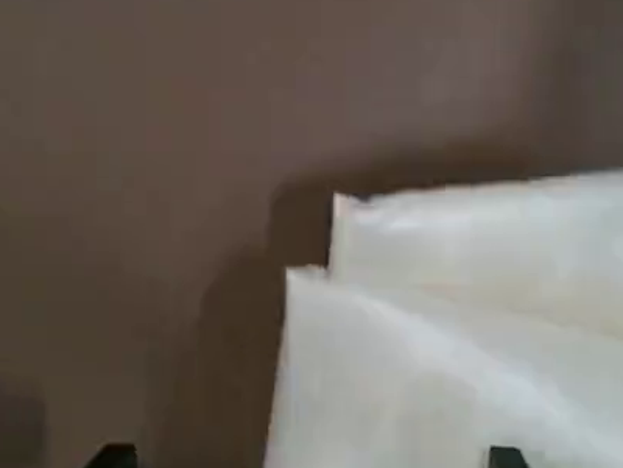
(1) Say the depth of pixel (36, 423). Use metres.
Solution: 0.150 metres
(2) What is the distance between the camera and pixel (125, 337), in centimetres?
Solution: 15.4 centimetres
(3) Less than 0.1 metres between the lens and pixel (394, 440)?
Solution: no
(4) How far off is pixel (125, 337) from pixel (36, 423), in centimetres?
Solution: 2.9 centimetres
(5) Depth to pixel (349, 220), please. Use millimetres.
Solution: 154 millimetres
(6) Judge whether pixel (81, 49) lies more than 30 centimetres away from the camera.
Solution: no
